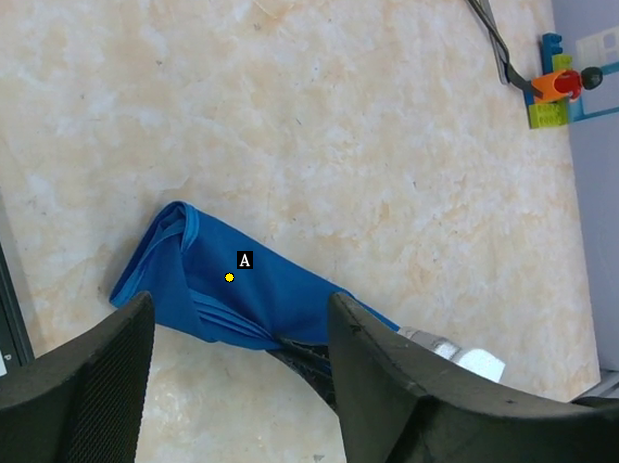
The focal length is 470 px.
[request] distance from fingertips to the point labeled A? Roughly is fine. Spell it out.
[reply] one hundred eighty-eight millimetres
